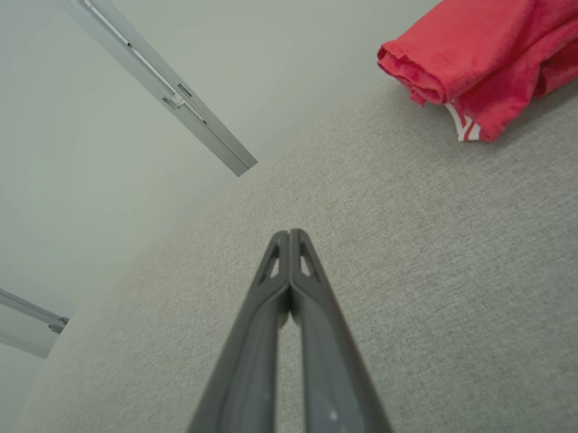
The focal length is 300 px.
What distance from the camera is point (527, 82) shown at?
169mm

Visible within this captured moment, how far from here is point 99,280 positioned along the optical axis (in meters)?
1.020

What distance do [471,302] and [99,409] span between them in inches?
13.99

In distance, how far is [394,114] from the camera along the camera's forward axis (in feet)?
0.950

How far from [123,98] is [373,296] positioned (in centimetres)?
71.9

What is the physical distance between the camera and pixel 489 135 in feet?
0.606

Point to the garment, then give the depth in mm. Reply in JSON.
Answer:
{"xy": [497, 55], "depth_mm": 165}

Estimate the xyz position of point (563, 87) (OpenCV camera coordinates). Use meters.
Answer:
(0.181, -0.085, 0.193)

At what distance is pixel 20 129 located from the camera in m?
0.678

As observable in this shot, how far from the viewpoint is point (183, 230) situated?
452 millimetres

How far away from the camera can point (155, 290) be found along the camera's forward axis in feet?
1.231

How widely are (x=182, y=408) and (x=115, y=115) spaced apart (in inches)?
26.93

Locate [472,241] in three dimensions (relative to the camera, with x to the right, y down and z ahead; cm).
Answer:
(10.4, 1.4, 16.9)

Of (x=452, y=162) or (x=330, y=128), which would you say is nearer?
(x=452, y=162)

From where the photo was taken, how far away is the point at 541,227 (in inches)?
6.02

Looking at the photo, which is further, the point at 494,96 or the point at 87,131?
the point at 87,131

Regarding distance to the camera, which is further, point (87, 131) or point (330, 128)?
point (87, 131)

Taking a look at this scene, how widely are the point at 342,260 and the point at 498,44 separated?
16.1 centimetres
